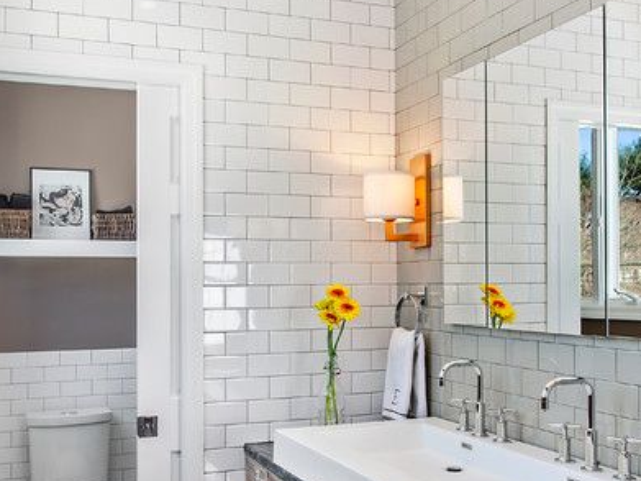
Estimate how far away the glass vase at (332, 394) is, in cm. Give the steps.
Endpoints: (332, 363), (331, 425)
Real size ≈ 21.8 cm
Size in pixels = √((332 − 331)² + (425 − 363)²) = 62 px
Focal length ≈ 890 px
Depth = focal length × real size ÷ size in pixels = 890 × 21.8 ÷ 62 = 312.9 cm
